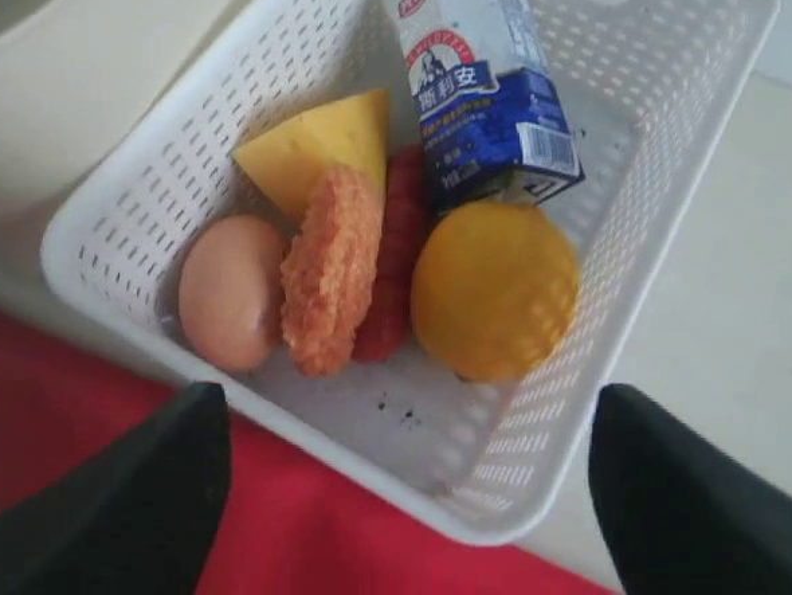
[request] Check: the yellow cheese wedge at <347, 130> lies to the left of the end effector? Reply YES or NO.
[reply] YES
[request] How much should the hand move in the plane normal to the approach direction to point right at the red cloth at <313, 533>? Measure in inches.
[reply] left: 1.2 inches; down: 3.6 inches
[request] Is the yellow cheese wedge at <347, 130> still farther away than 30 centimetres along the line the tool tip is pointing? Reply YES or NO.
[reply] NO
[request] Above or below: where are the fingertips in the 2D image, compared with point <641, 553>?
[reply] above
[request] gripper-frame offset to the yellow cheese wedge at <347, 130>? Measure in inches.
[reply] left: 0.9 inches; up: 1.2 inches; forward: 5.3 inches
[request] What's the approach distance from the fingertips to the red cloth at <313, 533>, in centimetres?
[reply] 7.2 centimetres
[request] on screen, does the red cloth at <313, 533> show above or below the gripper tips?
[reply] below
